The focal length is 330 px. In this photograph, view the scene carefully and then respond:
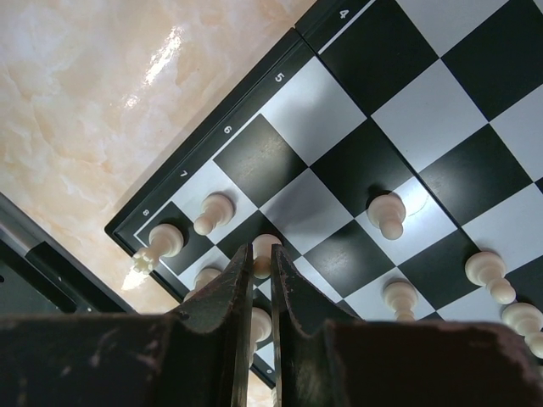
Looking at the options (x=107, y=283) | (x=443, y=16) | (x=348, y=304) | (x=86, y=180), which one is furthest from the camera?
(x=107, y=283)

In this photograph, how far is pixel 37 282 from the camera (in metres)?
0.218

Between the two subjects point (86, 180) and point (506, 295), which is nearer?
point (506, 295)

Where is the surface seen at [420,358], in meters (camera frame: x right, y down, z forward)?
(0.014, 0.015, 0.032)

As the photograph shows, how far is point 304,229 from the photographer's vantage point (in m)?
0.158

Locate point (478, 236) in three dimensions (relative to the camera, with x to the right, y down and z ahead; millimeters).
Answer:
(91, 13, 144)

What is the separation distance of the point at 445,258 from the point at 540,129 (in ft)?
0.207

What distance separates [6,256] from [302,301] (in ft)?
0.734

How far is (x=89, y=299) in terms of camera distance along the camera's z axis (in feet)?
0.737

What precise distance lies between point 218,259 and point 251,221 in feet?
0.096

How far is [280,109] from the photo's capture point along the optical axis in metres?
0.140

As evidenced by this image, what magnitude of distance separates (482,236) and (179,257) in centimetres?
14.6

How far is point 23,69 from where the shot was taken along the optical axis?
0.172 meters

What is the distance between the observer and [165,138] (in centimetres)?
17.2

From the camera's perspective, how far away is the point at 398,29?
0.400 ft

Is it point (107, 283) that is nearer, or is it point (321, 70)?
point (321, 70)

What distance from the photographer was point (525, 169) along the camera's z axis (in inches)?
5.15
